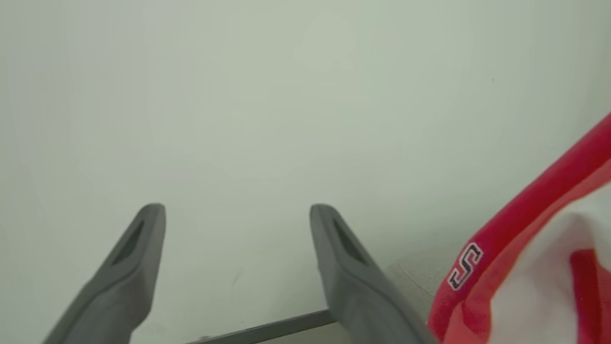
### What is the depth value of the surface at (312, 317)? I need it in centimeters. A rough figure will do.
95 cm

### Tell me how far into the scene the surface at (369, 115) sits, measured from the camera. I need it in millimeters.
821 mm

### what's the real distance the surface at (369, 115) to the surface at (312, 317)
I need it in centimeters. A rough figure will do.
52 cm

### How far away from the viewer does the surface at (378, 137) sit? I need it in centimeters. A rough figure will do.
85 cm

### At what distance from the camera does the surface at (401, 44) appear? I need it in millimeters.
797 mm

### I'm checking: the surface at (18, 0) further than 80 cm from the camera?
Nope

